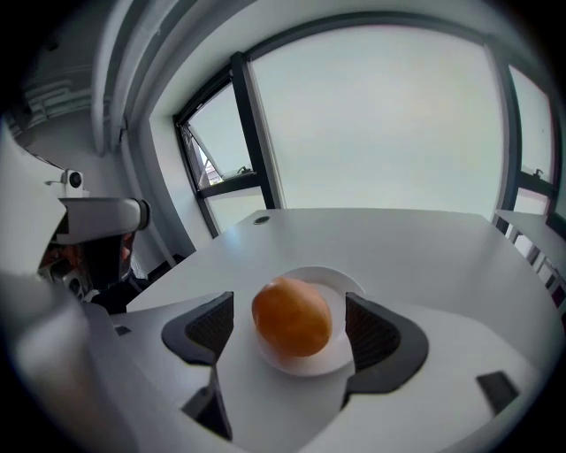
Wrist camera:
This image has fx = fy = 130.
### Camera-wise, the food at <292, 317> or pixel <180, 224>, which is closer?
The food at <292, 317> sits closer.

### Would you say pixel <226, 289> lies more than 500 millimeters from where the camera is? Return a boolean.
False

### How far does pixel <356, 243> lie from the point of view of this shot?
About 268 millimeters from the camera.

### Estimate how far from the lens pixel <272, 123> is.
Looks like 721 millimeters.

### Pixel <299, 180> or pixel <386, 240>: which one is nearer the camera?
Pixel <386, 240>, by the look of it.

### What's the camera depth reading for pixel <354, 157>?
About 642 millimeters from the camera.

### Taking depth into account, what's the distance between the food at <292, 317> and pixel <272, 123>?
Around 959 millimeters.

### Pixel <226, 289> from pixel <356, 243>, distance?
I'd say 280 millimeters.

